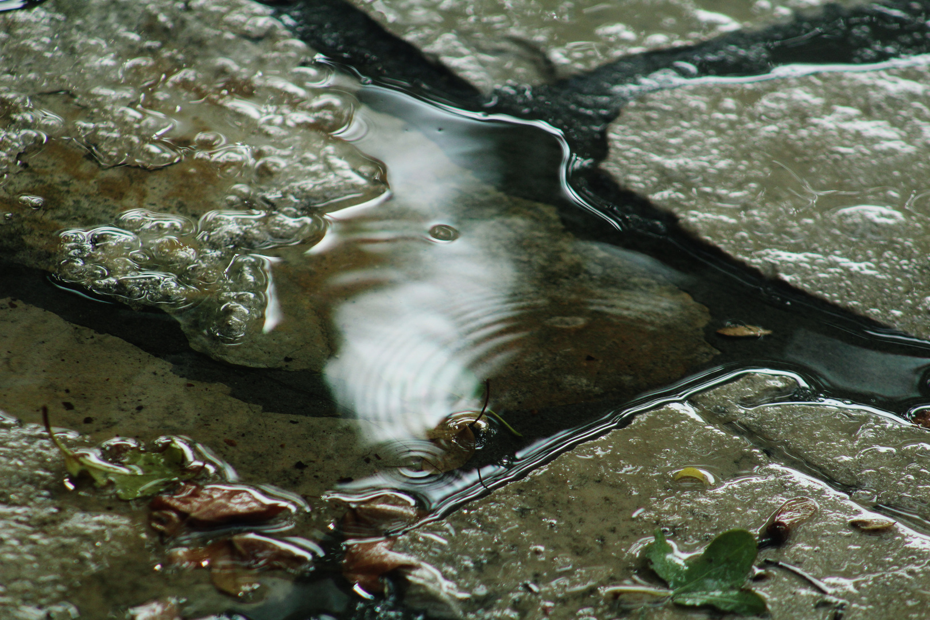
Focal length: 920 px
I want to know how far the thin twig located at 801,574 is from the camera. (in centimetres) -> 30.4 centimetres
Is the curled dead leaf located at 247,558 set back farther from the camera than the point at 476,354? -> No
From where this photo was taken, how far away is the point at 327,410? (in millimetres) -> 351 millimetres
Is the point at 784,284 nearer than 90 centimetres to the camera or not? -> Yes
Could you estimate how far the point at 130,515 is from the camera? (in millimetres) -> 307 millimetres
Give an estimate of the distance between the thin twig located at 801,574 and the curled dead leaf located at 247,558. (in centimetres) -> 18.3 centimetres
